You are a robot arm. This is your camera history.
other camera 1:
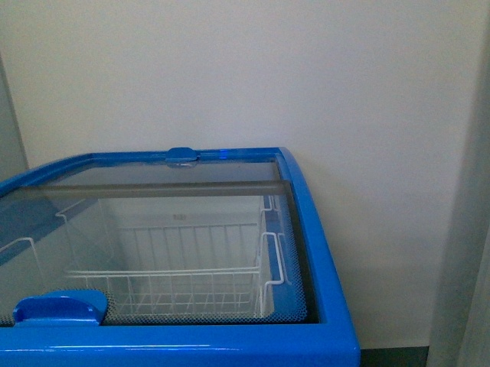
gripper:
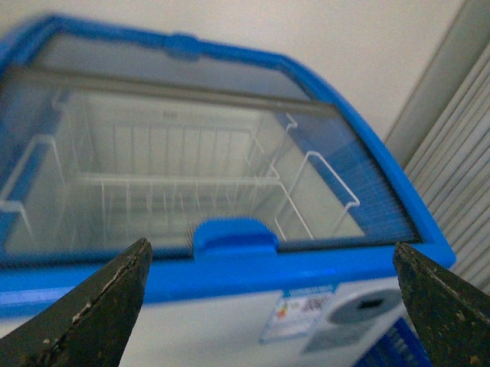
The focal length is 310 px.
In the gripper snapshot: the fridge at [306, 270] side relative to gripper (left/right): right
